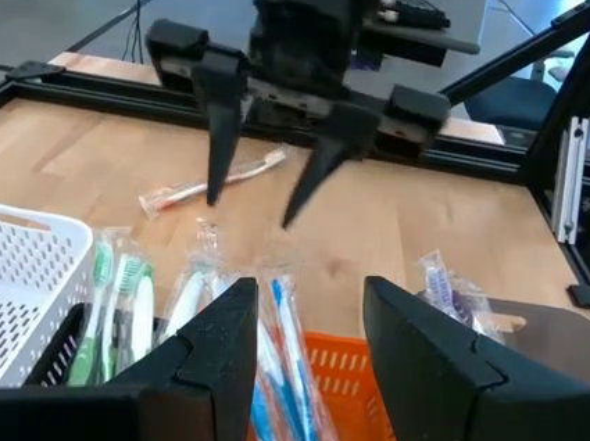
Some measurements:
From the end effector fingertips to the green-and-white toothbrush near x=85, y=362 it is 227 millimeters.
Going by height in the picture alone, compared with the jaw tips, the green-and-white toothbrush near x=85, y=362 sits lower.
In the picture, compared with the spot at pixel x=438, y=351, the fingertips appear higher.
